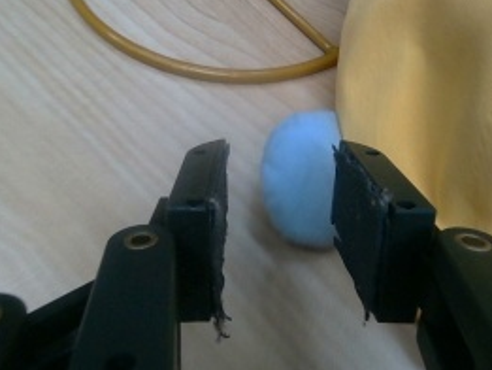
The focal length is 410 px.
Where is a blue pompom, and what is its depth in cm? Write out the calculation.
Pixel: (298, 167)
Edges: (296, 243), (303, 115)
Size in the image = √((303 - 296)² + (243 - 115)²) = 128 px
True size ≈ 4.0 cm
Depth = focal length · true size / size in the image = 410 · 4.0 / 128 = 12.8 cm
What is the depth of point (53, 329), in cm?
6.1
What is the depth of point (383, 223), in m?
0.073
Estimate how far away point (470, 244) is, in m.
0.070
